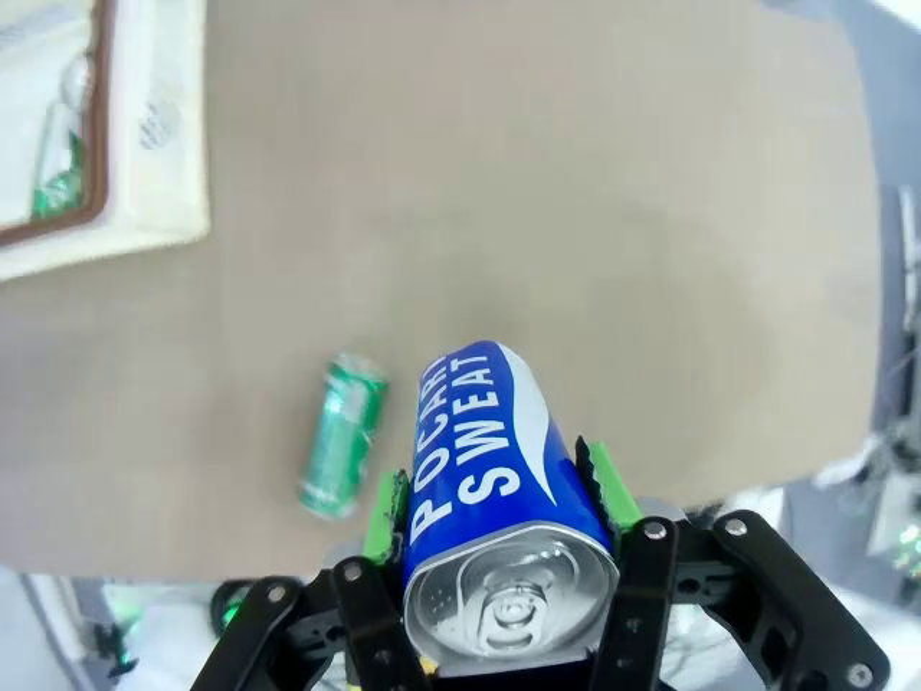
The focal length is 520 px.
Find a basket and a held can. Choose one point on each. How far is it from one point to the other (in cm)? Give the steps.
Basket: at (151, 174), depth ≈ 29.3 cm
Held can: at (343, 436), depth ≈ 42.0 cm
Gap across the image ≈ 21.8 cm
Depth gap = 42.0 - 29.3 = 12.7 cm
Straight-line distance = √(gap across the image² + depth gap²) = √(21.8² + 12.7²) = 25.2 cm
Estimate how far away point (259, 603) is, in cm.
9.8
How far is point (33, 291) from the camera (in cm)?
38.9
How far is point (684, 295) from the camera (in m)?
0.51
